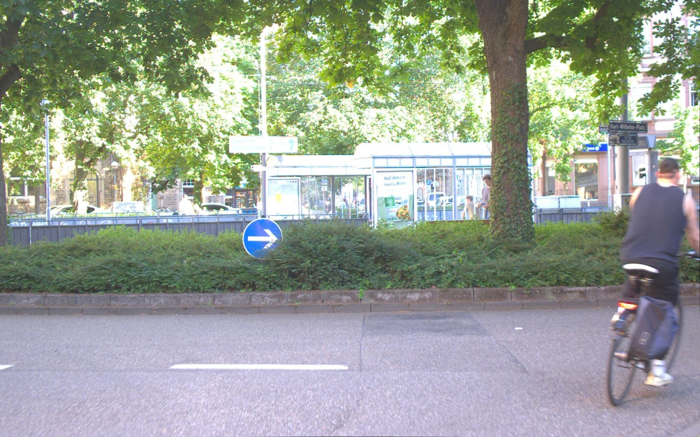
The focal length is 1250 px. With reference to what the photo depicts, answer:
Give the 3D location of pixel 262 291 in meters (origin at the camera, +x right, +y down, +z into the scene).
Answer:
(-1.20, 1.08, 17.56)

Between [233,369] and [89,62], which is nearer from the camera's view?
[233,369]

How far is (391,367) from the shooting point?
35.6ft

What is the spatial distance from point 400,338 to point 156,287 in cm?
588

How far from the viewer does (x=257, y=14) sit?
21.9 m

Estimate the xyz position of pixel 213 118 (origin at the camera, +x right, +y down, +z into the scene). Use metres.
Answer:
(-5.64, -4.03, 52.72)

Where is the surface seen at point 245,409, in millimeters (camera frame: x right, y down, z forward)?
(-718, 1364, 8752)

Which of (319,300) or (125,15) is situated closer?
(319,300)

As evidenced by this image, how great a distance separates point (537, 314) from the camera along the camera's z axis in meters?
15.7

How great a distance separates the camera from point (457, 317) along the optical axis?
15.6 meters

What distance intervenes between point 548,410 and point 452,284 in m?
8.47

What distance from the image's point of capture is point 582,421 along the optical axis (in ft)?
27.0

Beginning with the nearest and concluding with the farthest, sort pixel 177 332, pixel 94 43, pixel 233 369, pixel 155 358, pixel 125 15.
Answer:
pixel 233 369, pixel 155 358, pixel 177 332, pixel 125 15, pixel 94 43

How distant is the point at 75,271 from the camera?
18.6m

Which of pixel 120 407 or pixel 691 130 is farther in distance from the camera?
pixel 691 130

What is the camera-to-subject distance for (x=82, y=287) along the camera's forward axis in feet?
59.2

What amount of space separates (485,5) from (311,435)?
15.9m

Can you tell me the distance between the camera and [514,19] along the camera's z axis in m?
19.7

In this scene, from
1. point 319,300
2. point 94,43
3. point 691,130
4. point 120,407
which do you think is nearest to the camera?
point 120,407

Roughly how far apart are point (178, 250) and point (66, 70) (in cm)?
482

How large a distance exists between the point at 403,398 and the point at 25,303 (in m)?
10.3

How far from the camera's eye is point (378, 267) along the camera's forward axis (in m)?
17.5

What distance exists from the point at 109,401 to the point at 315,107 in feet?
160
